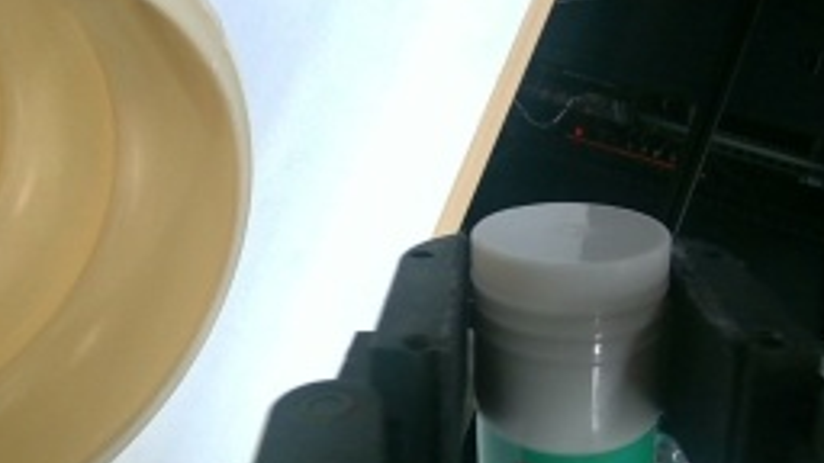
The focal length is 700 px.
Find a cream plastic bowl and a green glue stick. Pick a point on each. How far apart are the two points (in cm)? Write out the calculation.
Cream plastic bowl: pixel (30, 123), depth ≈ 14.5 cm
Green glue stick: pixel (568, 258), depth ≈ 8.5 cm
Difference across the image ≈ 11.0 cm
Depth difference = 14.5 − 8.5 = 6.0 cm
Total distance = √(difference across the image² + depth difference²) = √(11.0² + 6.0²) = 12.5 cm
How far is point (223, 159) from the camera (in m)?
0.127
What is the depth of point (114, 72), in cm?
12.5
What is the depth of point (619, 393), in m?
0.089
